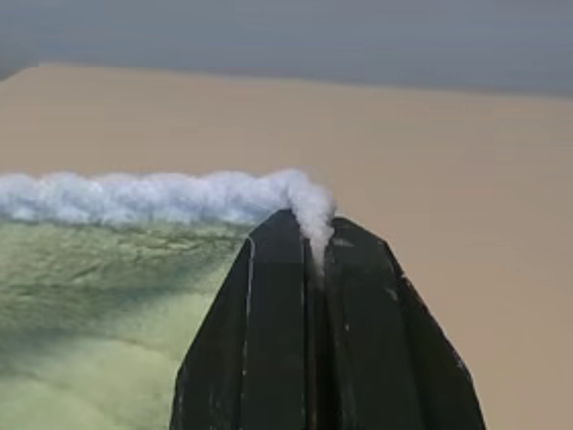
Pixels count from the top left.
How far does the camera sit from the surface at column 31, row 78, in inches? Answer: Around 41.9 in.
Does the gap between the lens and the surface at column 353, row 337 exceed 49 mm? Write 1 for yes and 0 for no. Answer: 1
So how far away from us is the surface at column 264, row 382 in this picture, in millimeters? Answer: Around 88 mm.
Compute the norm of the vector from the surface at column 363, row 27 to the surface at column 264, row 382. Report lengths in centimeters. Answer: Around 130.2 cm.
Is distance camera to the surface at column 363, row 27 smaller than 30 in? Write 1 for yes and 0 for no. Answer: 0
